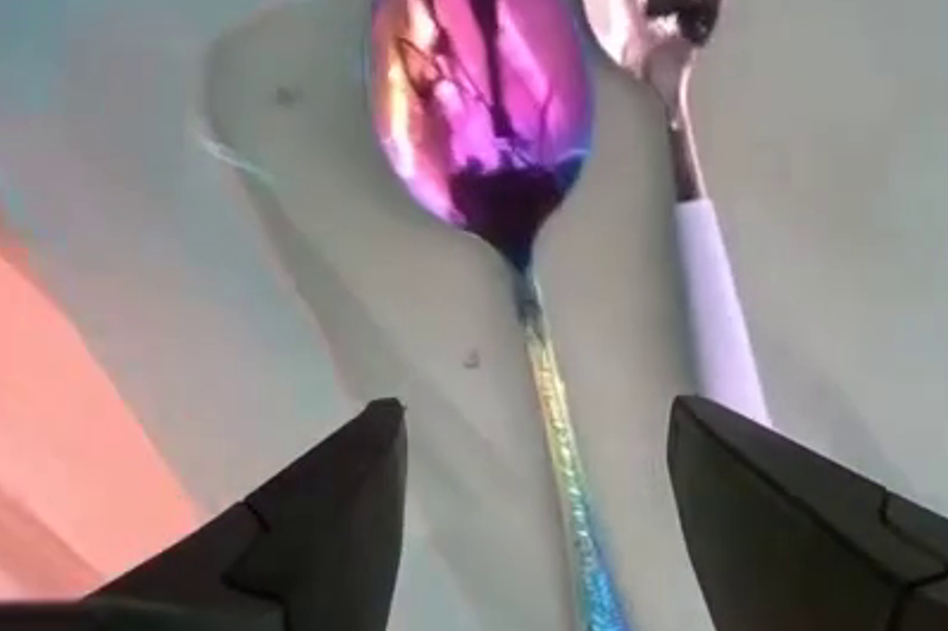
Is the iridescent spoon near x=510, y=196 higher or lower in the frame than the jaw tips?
higher
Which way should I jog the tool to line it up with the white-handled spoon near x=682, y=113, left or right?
right
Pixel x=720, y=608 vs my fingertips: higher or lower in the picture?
lower
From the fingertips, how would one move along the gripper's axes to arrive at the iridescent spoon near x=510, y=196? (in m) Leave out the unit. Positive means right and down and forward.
[-0.005, -0.022, 0.057]
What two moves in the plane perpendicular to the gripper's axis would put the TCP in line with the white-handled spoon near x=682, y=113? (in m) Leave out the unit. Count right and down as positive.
[0.031, -0.037]
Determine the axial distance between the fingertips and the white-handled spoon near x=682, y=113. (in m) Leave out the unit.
0.071
